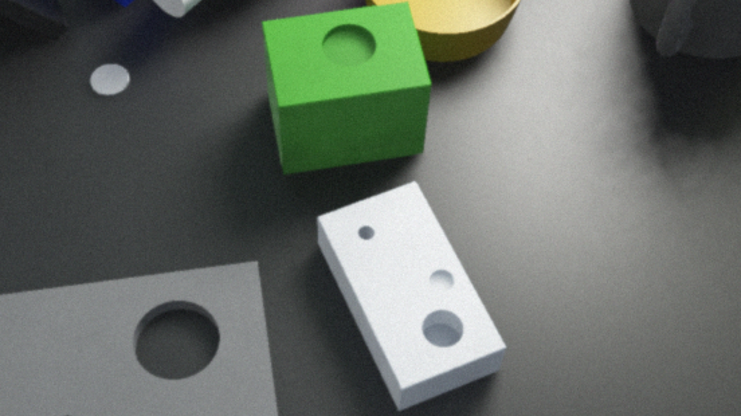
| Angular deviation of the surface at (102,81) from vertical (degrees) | 90 |
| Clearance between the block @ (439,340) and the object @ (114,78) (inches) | 5.2 |
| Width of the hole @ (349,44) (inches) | 1.0 |
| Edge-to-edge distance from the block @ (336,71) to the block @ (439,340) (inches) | 1.2 |
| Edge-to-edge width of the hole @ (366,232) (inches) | 0.3 |
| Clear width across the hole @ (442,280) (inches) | 0.4 |
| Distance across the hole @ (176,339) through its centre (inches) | 1.5 |
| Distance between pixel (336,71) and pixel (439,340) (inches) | 5.0 |
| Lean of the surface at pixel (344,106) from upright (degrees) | 0 |
